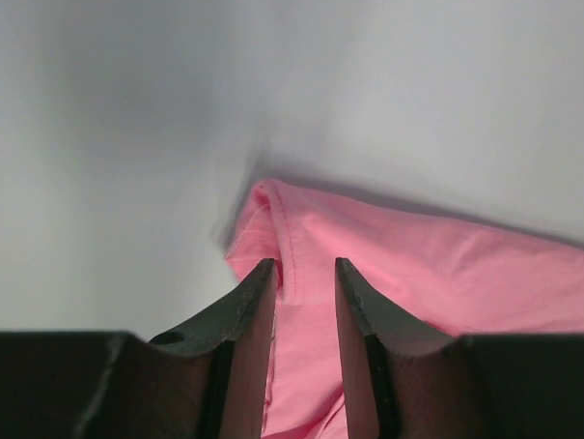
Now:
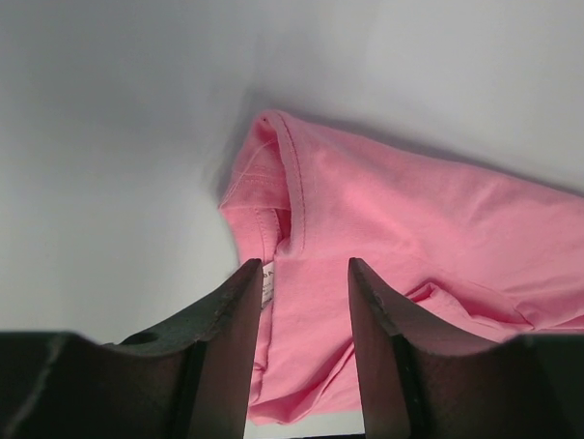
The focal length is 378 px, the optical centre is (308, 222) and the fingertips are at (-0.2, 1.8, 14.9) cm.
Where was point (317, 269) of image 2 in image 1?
[312, 312]
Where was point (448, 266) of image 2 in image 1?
[439, 310]
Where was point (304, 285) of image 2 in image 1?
[301, 327]
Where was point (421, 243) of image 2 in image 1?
[410, 289]
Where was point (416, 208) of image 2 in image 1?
[400, 260]
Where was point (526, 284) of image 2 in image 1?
[521, 328]
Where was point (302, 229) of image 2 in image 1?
[293, 280]
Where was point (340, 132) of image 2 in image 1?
[329, 195]
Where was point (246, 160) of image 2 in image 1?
[247, 219]
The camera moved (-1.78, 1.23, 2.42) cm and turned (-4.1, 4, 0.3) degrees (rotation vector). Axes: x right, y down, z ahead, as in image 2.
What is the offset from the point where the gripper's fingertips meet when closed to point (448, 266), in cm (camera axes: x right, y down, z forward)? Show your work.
In image 1: (439, 310)
Lens distortion: small
Without the rotation = (439, 310) rotated by (4.1, -4, -0.3) degrees = (409, 280)
Shift in x = 409 - 448 = -39 px
Pixels from centre = 409 - 308 = 101 px
Depth = (focal length * move right - pixels from centre * move ahead) / shift = (378 * (-1.78) - 101 * 2.42) / (-39) = (-672.84 - 244.42) / (-39) = -917.26 / (-39) = 23.5 cm
Right of the camera = (x - centre x) * depth / focal length = (448 - 308) * 23.5 / 378 = 8.7 cm
Down from the camera = (y - centre y) * depth / focal length = (266 - 222) * 23.5 / 378 = 2.7 cm
From the fingertips = (right, down, depth) - fingertips = (8.7, 2.7, 23.5) - (-0.2, 1.8, 14.9) = (8.9, 0.9, 8.6) cm
Between the fingers? no
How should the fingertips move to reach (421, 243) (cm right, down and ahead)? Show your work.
In image 1: (410, 289)
Lens distortion: small
Without the rotation = (410, 289) rotated by (4.1, -4, -0.3) degrees = (382, 260)
Shift in x = 382 - 421 = -39 px
Pixels from centre = 382 - 308 = 74 px
Depth = (focal length * move right - pixels from centre * move ahead) / shift = (378 * (-1.78) - 74 * 2.42) / (-39) = (-672.84 - 179.08) / (-39) = -851.92 / (-39) = 21.8 cm
Right of the camera = (x - centre x) * depth / focal length = (421 - 308) * 21.8 / 378 = 6.5 cm
Down from the camera = (y - centre y) * depth / focal length = (243 - 222) * 21.8 / 378 = 1.2 cm
From the fingertips = (right, down, depth) - fingertips = (6.5, 1.2, 21.8) - (-0.2, 1.8, 14.9) = (6.7, -0.6, 6.9) cm
Between the fingers? no
